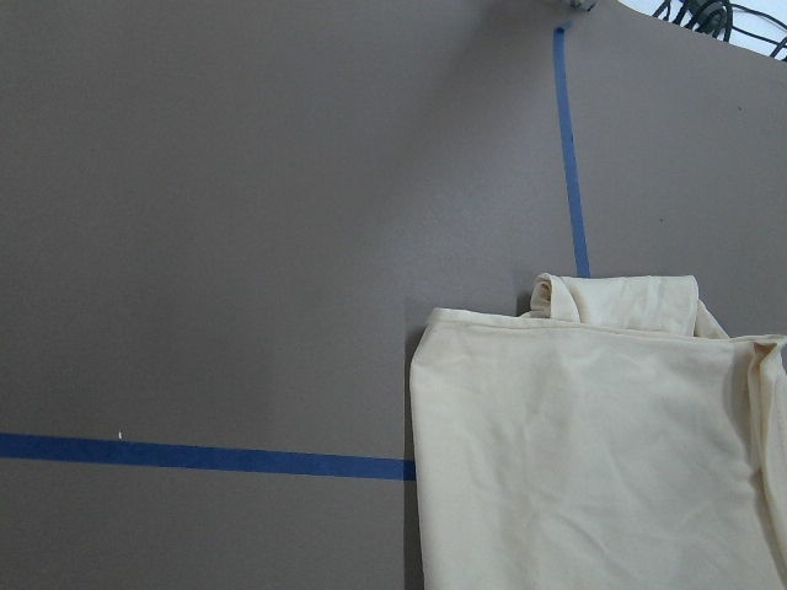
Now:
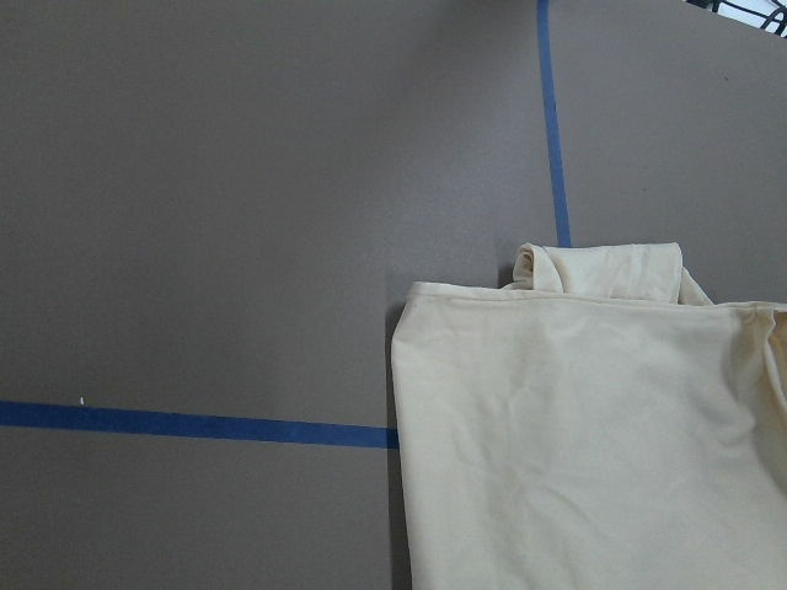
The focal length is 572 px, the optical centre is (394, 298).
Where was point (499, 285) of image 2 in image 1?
[517, 313]
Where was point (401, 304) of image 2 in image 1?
[421, 329]
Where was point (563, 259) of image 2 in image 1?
[580, 290]
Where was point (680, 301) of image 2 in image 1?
[696, 334]
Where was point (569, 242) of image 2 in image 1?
[588, 272]
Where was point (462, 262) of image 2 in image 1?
[481, 290]
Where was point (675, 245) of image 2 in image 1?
[691, 278]
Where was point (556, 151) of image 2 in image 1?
[575, 183]
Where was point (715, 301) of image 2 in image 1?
[730, 334]
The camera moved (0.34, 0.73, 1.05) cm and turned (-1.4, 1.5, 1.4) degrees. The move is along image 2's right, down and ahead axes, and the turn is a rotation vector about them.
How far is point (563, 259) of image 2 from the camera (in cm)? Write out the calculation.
Same point in image 1: (580, 290)
Lens distortion: small
Corrected for the turn = (580, 290) rotated by (1.4, -1.5, -1.4) degrees = (563, 272)
Disparity in y = 272 - 259 = 13 px
Pixels from centre = 272 - 298 = -26 px
Depth = (focal length * move down - pixels from centre * move ahead) / disparity = (572 * 0.73 - (-26) * 1.05) / 13 = (417.56 - (-27.3)) / 13 = 444.86 / 13 = 34.2 cm
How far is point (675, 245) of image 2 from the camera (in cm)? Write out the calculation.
Same point in image 1: (691, 278)
Lens distortion: small
Corrected for the turn = (691, 278) rotated by (1.4, -1.5, -1.4) degrees = (672, 257)
Disparity in y = 257 - 245 = 12 px
Pixels from centre = 257 - 298 = -41 px
Depth = (focal length * move down - pixels from centre * move ahead) / disparity = (572 * 0.73 - (-41) * 1.05) / 12 = (417.56 - (-43.05)) / 12 = 460.61 / 12 = 38.4 cm
